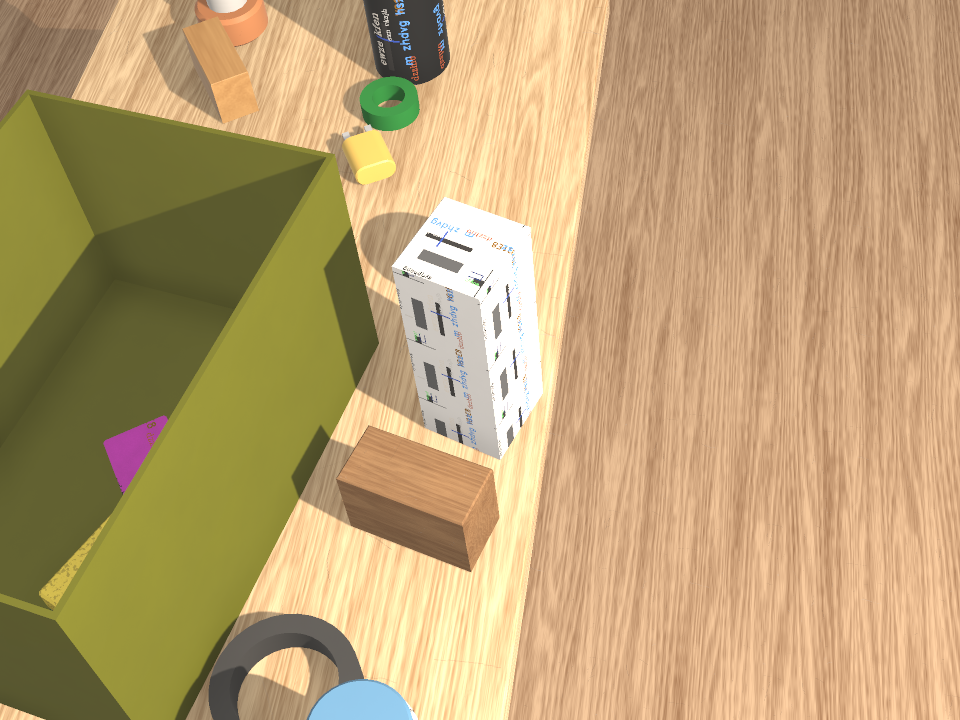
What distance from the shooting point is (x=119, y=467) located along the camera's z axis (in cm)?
105.8

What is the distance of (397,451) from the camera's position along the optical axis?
96.5cm

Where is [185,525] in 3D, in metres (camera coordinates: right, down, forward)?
(-0.191, 0.107, 0.859)

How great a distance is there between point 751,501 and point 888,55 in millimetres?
947

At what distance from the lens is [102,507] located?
103.8 centimetres

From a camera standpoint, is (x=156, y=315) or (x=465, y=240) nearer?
(x=465, y=240)

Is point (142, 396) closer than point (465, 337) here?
No

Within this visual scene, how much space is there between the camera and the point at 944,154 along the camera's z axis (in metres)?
2.16

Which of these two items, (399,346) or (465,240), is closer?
(465,240)

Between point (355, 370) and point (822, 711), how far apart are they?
856 millimetres

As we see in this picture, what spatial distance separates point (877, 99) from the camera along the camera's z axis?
7.370 feet

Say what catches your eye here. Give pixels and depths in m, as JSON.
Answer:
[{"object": "block", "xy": [220, 69], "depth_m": 1.270}, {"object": "box", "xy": [471, 324], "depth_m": 0.908}]

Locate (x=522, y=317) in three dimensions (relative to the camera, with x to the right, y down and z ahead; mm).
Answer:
(31, -31, 966)

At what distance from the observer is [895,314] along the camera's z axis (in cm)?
197.1

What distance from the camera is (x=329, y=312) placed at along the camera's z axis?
100.1 centimetres

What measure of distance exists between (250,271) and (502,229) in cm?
27.2

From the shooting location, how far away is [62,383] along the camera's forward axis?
111.6 centimetres

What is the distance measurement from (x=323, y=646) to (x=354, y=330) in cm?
25.7
